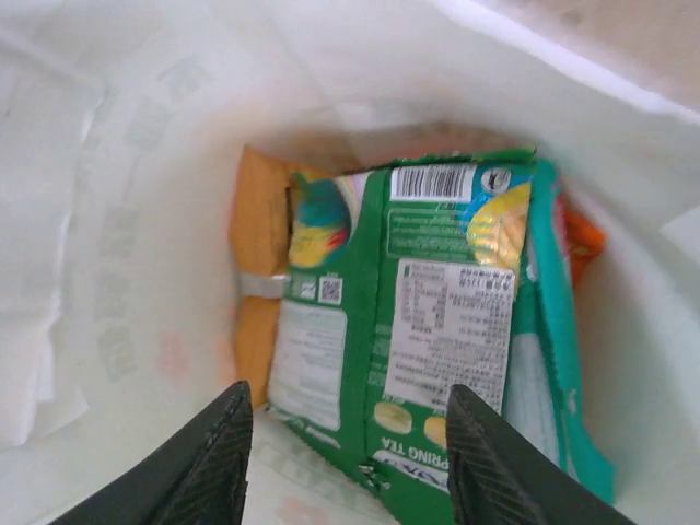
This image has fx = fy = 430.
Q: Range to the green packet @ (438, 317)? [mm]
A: Estimated at 176 millimeters.
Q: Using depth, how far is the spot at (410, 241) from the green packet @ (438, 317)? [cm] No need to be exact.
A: Best guess: 3 centimeters.
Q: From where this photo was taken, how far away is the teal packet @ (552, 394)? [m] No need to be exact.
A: I'd estimate 0.16 meters.
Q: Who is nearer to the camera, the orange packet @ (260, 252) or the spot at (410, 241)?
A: Should be the spot at (410, 241).
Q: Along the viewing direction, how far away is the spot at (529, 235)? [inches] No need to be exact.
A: It's about 7 inches away.
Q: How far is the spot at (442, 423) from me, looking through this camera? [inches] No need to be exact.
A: Roughly 7 inches.
